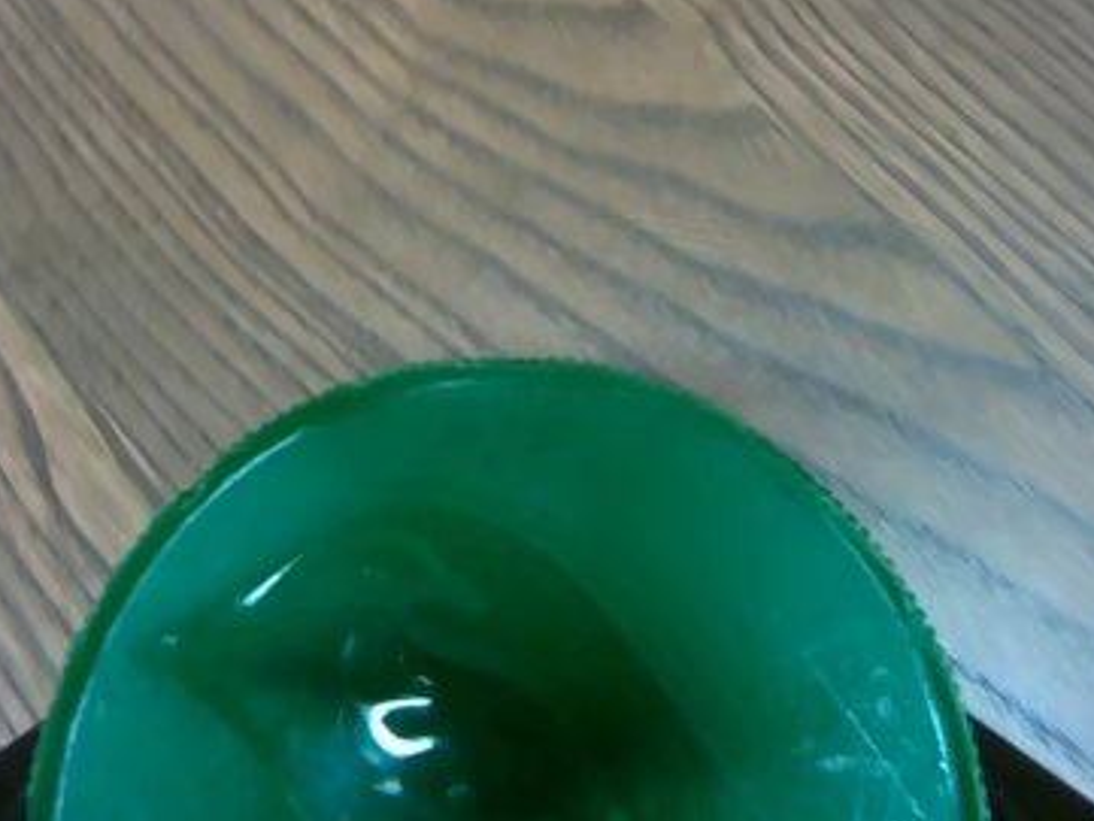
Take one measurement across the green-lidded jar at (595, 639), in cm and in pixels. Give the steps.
Physical size ≈ 5.8 cm
Opposite edges: (80, 639), (931, 639)
Apparent size = 931 − 80 = 851 px
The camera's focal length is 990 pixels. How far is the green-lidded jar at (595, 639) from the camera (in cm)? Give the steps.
Depth = focal length × physical size ÷ apparent size = 990 × 5.8 ÷ 851 = 6.7 cm
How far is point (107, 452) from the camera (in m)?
0.16
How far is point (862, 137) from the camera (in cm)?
17.0
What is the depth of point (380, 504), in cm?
6.8
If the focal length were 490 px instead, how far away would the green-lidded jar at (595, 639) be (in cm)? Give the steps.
Depth = focal length × physical size ÷ apparent size = 490 × 5.8 ÷ 851 = 3.3 cm
